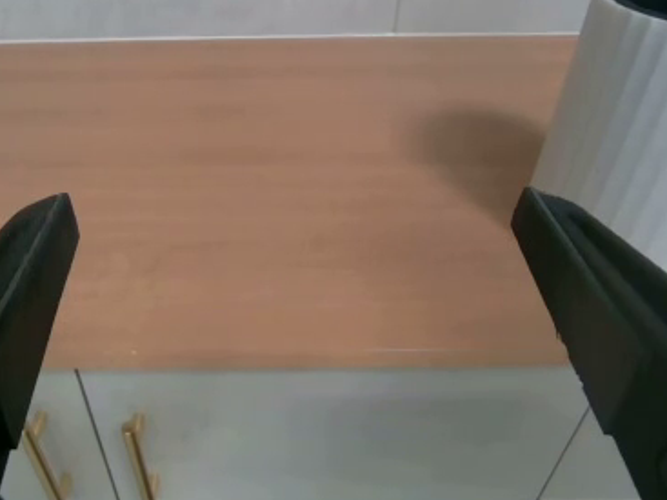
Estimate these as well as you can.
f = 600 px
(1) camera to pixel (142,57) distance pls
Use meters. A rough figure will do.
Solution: Approx. 0.78 meters.
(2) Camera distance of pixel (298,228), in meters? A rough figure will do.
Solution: Approx. 0.49 meters.
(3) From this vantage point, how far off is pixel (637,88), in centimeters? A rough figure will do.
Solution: Approx. 38 centimeters.
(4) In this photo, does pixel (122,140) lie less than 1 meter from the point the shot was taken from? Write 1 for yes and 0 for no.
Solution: 1
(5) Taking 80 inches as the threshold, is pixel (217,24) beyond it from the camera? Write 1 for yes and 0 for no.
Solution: 0
